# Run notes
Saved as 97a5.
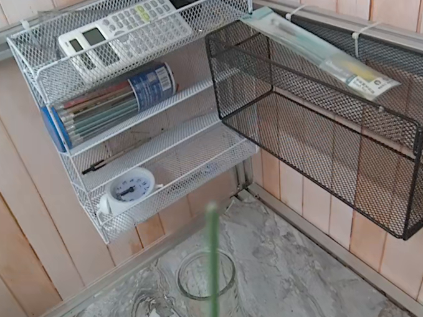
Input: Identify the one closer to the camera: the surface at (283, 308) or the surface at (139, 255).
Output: the surface at (283, 308)
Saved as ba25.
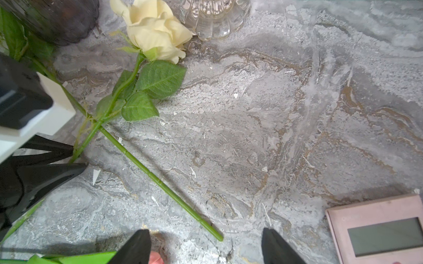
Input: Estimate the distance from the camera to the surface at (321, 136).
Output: around 0.195 metres
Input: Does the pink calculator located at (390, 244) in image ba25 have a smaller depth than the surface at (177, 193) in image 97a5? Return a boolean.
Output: true
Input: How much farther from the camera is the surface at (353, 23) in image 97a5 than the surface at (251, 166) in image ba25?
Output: 0.318 metres
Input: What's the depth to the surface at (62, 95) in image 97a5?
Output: around 0.511 metres
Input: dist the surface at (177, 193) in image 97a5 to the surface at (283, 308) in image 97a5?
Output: around 0.254 metres
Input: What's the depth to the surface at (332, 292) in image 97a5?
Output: around 0.685 metres
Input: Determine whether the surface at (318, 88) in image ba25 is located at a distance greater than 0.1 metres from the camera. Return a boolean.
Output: true
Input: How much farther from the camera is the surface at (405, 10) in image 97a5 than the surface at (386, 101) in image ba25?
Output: 0.279 metres
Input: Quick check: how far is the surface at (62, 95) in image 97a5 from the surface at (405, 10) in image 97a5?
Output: around 0.407 metres
